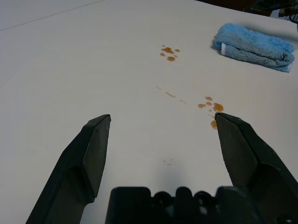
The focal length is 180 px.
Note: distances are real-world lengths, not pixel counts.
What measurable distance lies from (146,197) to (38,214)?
3.6cm

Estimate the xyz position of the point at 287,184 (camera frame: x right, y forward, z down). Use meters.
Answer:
(0.051, 0.068, 0.027)

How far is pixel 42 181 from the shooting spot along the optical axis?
16.5 cm

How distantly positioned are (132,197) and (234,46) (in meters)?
0.412

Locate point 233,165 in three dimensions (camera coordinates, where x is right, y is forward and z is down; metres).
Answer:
(0.045, 0.098, 0.028)

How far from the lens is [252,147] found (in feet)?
0.277

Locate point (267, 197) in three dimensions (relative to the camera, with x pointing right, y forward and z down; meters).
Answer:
(0.049, 0.076, 0.035)

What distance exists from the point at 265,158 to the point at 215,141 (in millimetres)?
145

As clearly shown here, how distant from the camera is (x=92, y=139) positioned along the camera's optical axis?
3.66 inches

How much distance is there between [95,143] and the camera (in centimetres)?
9.6

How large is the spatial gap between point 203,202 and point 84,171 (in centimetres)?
5.0

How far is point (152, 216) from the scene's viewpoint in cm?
5.9

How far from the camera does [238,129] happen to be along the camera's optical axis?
9.7cm

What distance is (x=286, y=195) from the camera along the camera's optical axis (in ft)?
0.221

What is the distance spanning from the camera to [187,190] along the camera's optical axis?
66mm

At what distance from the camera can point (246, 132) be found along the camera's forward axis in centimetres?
9.4

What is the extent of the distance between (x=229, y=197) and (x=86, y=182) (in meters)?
0.059
